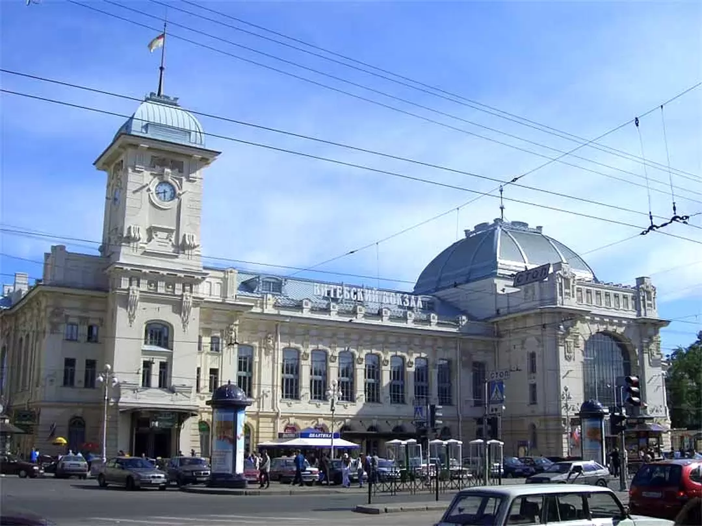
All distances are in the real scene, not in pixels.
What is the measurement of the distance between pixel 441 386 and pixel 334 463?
29355mm

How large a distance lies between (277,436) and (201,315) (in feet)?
36.4

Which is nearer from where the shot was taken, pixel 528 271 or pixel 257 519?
pixel 257 519

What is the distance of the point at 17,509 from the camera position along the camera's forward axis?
11.0m

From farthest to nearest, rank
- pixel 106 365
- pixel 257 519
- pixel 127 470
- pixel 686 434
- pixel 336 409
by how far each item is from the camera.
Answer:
pixel 686 434, pixel 336 409, pixel 106 365, pixel 127 470, pixel 257 519

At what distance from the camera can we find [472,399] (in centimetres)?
7238

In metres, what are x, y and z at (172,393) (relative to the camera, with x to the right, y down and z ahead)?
(-12.03, 8.79, 54.00)

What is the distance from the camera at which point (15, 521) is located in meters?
9.37

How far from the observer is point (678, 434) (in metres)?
77.8

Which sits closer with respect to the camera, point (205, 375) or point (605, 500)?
point (605, 500)

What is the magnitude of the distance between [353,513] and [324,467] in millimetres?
18554

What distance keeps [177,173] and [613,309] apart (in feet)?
136

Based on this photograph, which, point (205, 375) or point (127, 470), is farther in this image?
point (205, 375)

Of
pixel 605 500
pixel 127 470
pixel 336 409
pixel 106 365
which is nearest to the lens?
pixel 605 500

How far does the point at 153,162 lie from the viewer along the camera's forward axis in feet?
189

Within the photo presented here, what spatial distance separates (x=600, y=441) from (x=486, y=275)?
3237 cm

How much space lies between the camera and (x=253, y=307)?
6144cm

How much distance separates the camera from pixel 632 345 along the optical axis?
74438 millimetres

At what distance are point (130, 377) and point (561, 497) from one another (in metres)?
45.1

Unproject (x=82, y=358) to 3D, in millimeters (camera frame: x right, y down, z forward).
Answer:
(-18166, 6436, 54125)

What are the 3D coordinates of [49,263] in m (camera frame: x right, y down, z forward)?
(-20.57, 0.07, 54.56)

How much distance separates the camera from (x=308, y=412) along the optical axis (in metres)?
63.6

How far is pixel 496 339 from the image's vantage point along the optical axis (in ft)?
243
